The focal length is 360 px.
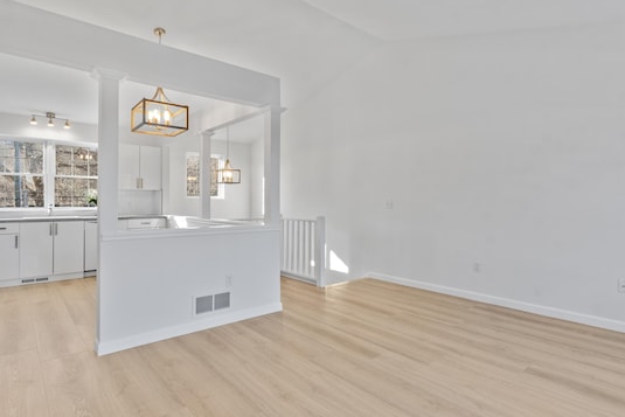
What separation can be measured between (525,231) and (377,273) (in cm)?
203

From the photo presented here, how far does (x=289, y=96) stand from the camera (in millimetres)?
6123

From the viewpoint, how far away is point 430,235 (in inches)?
186

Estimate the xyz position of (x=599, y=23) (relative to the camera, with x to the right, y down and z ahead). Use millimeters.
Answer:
(2591, -1675, 3362)

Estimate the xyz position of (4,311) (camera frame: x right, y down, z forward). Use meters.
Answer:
(-3.22, 1.07, 3.54)

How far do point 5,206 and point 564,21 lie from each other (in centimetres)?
737

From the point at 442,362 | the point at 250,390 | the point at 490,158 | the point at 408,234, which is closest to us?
the point at 250,390

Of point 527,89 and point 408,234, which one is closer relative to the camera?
point 527,89

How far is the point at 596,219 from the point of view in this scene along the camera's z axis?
349cm

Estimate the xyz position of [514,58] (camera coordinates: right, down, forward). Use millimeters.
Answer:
(2123, -1583, 3872)

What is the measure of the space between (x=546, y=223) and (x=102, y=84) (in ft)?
14.1

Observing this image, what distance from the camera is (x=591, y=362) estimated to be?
9.02ft

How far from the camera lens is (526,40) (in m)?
3.78

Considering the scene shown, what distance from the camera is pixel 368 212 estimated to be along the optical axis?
17.8ft

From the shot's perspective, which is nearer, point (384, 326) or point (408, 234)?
point (384, 326)

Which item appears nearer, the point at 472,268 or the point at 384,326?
the point at 384,326

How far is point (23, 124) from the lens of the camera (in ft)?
16.7

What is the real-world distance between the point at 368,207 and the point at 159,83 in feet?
11.3

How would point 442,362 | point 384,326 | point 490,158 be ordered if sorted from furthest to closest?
point 490,158, point 384,326, point 442,362

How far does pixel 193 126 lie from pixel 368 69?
112 inches

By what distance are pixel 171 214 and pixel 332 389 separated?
5031 millimetres

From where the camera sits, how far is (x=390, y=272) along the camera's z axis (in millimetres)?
5168

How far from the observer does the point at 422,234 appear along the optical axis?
4811 millimetres
